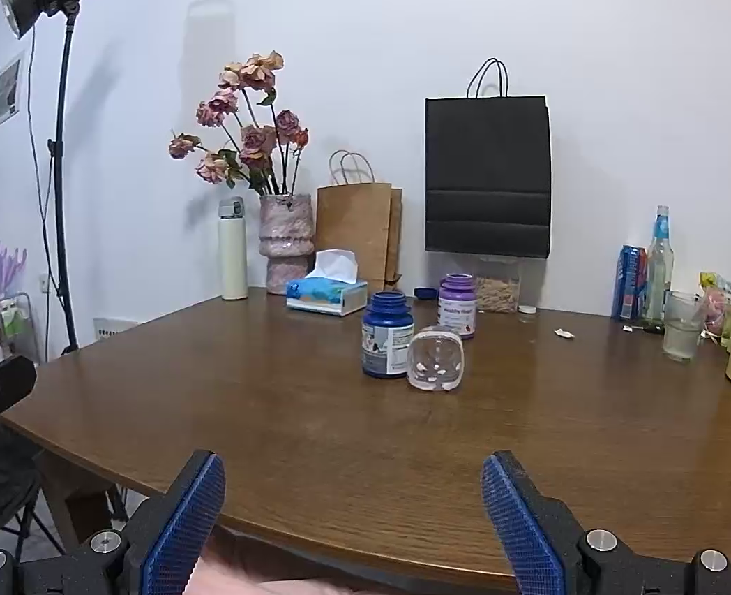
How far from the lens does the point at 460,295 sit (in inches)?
26.58

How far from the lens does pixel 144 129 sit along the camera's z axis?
1190mm

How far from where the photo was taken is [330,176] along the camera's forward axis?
1.040m

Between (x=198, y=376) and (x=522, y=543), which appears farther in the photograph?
(x=198, y=376)

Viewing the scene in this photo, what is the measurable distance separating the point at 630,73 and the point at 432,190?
0.580 meters

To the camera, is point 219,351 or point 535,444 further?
point 219,351

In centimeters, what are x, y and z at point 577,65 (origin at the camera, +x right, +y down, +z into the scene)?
(48.7, -54.7, 80.2)

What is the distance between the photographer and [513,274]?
37.23 inches

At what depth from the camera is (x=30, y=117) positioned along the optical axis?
4.494 feet

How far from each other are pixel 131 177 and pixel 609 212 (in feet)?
4.567

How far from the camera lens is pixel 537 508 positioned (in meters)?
0.082

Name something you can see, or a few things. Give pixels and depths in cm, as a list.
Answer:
- blue jar [387, 344]: 51.2 cm
- purple jar [457, 305]: 67.5 cm
- cup [436, 361]: 48.2 cm

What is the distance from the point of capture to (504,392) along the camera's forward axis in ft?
1.591

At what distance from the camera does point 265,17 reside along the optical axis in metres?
1.002

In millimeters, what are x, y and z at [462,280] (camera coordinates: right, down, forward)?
(156, -29, 684)

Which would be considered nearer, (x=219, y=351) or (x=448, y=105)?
(x=219, y=351)

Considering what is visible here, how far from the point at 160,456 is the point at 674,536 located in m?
0.436

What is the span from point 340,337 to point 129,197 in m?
1.023
